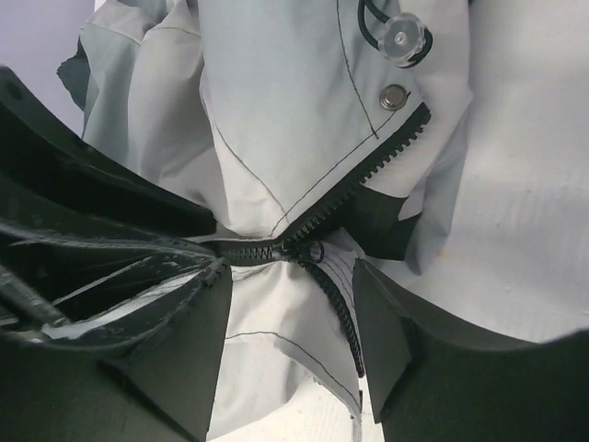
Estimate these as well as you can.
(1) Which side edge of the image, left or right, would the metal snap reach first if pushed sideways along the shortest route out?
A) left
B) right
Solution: B) right
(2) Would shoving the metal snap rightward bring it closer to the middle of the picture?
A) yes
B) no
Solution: B) no
